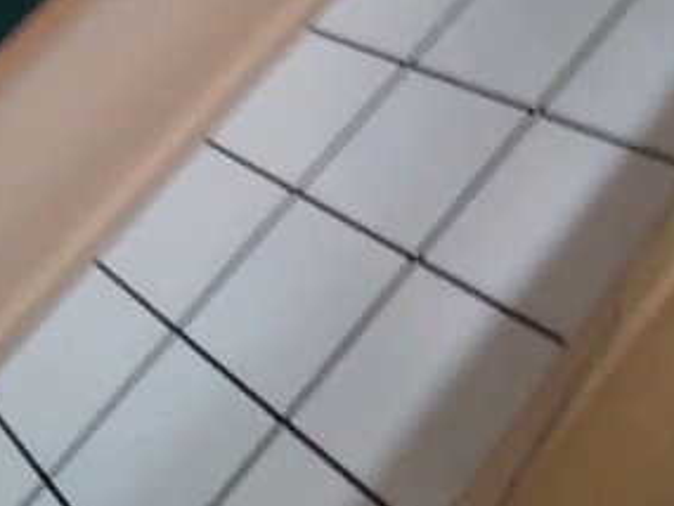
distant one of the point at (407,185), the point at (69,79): point at (69,79)
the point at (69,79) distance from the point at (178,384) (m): 0.205
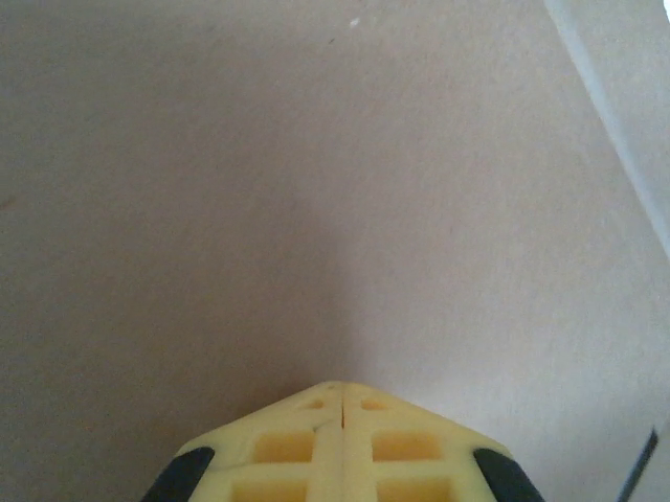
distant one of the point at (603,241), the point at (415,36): point at (603,241)
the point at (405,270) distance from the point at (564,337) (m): 0.072
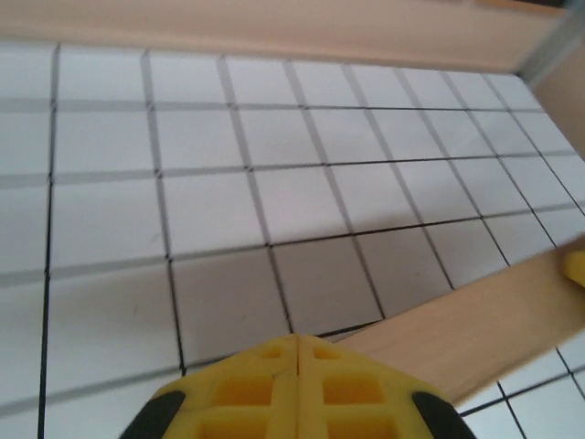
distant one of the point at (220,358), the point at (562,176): point at (562,176)
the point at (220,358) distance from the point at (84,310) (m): 0.120
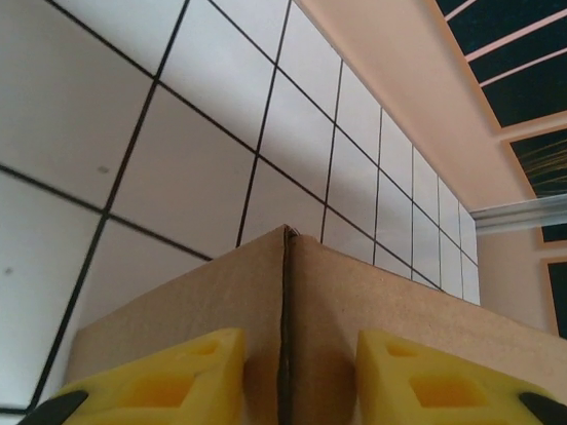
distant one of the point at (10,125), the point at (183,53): point at (183,53)
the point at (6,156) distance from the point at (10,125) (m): 0.016
